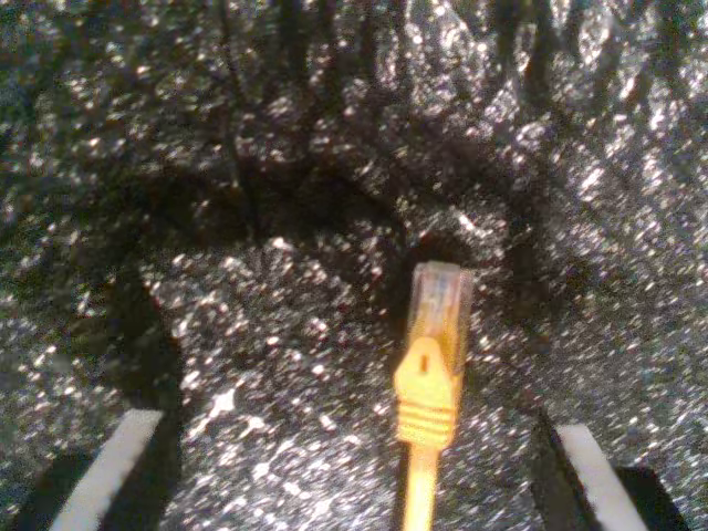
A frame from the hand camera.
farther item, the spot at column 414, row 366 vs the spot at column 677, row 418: the spot at column 677, row 418
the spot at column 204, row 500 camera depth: 0.15 m
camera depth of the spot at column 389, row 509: 0.16 m
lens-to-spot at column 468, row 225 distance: 0.13 m
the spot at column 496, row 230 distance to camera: 0.13 m
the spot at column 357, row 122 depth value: 0.12 m
